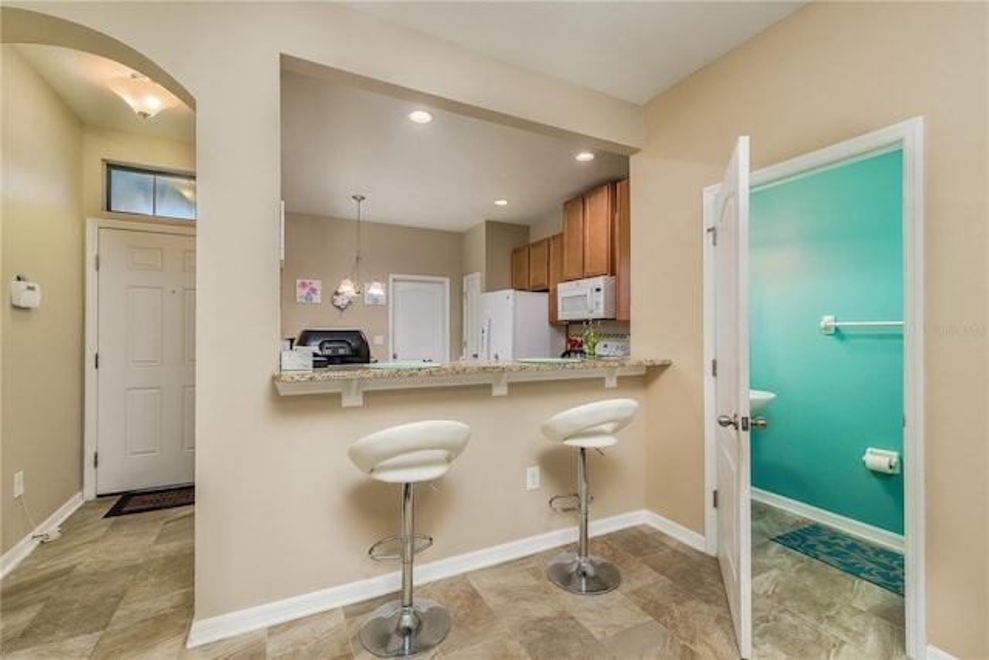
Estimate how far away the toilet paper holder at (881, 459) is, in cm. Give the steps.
Opposite edges: (862, 458), (900, 464)
Physical size ~ 22.6 cm
Apparent size = sqrt((900 - 862)**2 + (464 - 458)**2) = 38 px
Focal length ~ 430 px
Distance = focal length * physical size / apparent size = 430 * 22.6 / 38 = 255.7 cm
